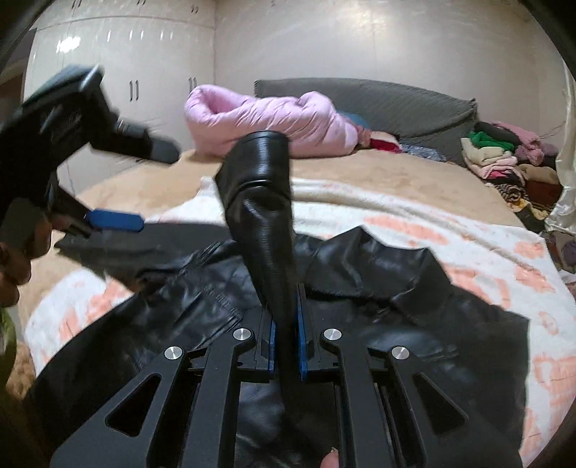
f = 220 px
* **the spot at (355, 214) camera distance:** 44.8 centimetres
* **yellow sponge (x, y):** not visible
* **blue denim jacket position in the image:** not in the image
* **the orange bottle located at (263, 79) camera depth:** can't see any orange bottle
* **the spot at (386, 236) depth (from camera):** 37.5 centimetres
